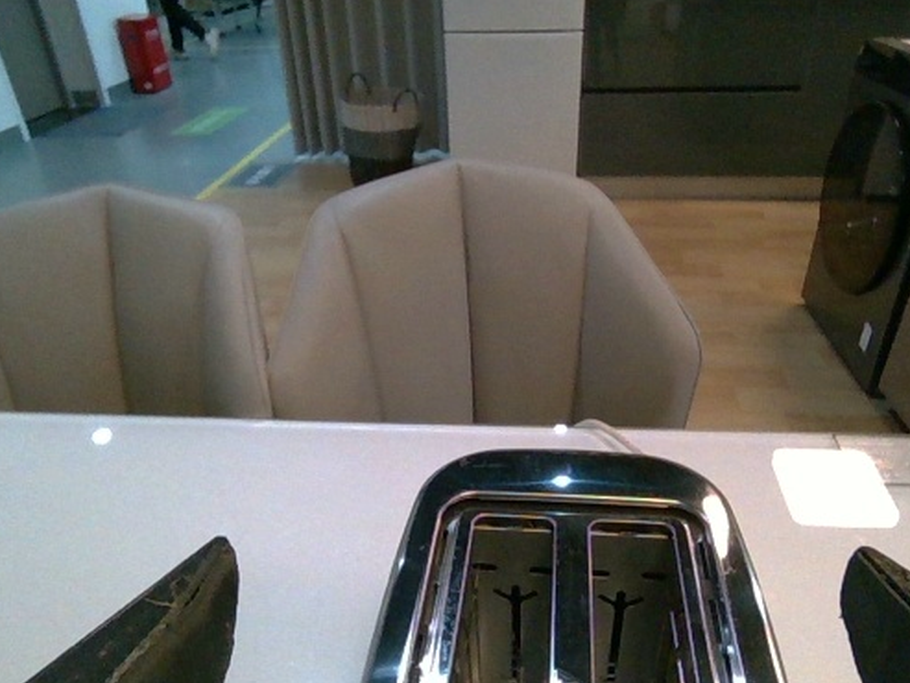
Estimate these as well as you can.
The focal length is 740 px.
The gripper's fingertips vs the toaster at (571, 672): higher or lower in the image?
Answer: The gripper's fingertips are higher in the image.
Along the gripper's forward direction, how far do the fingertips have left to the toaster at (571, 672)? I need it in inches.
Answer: Still 4.2 inches.
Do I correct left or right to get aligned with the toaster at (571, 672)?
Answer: Right!
